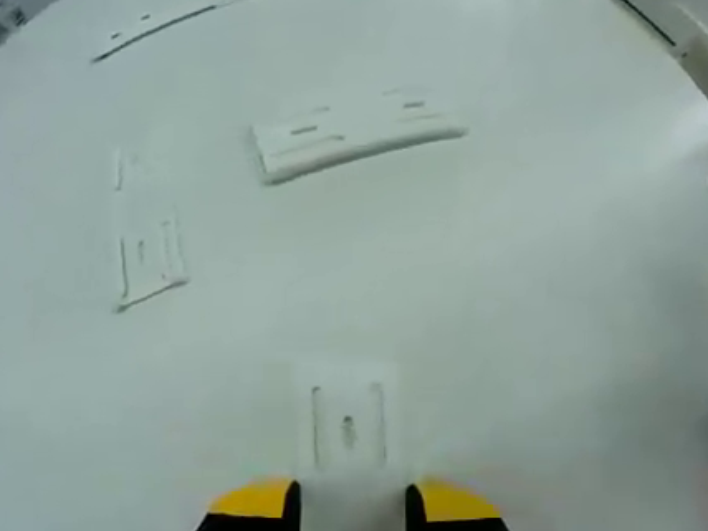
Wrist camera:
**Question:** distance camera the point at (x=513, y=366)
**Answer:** About 141 mm.

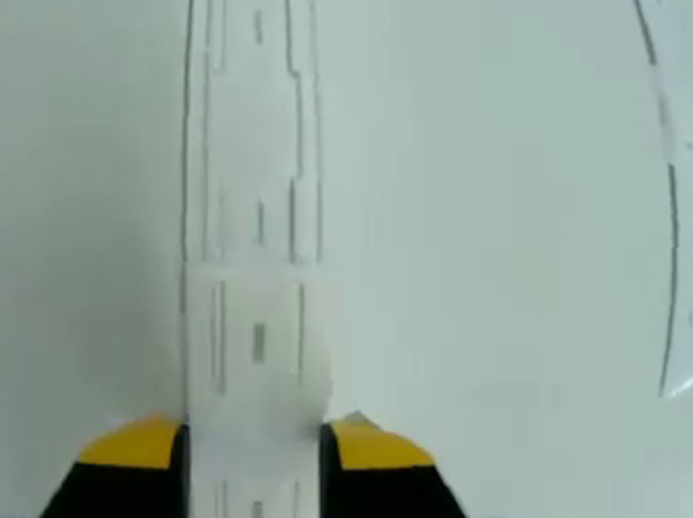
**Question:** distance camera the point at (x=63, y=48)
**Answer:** About 105 mm.

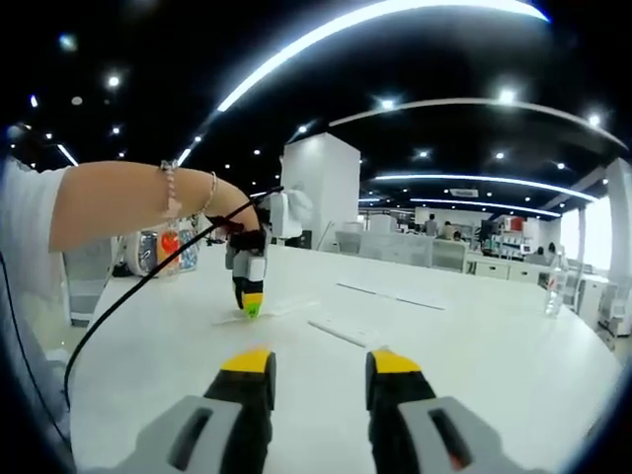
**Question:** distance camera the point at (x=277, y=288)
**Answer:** About 488 mm.

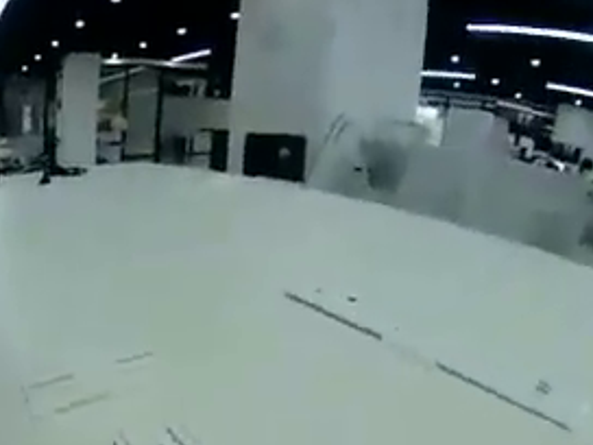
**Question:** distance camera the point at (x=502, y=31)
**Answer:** About 4582 mm.

